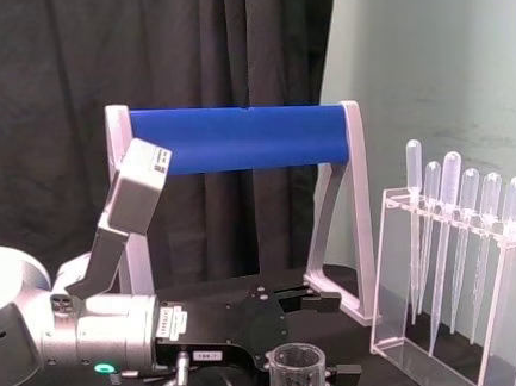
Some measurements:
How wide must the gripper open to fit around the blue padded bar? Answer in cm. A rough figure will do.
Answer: 7 cm
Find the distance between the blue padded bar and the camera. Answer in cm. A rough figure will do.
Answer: 54 cm
